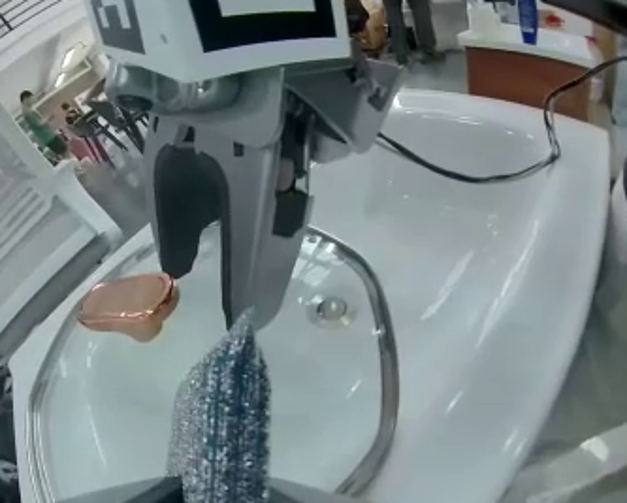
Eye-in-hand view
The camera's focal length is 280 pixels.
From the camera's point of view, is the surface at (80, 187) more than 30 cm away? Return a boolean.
True

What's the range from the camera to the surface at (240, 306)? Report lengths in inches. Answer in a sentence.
The range from the camera to the surface at (240, 306) is 5 in.

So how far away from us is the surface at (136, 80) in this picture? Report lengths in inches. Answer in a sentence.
Looking through the camera, the surface at (136, 80) is about 4 in away.

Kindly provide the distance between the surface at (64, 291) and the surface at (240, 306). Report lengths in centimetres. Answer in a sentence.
The distance of the surface at (64, 291) from the surface at (240, 306) is about 65 cm.

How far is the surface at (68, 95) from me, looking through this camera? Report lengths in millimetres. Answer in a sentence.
The surface at (68, 95) sits 3512 mm from the camera.

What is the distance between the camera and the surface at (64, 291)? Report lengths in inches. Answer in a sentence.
The distance from the camera to the surface at (64, 291) is 19 in.

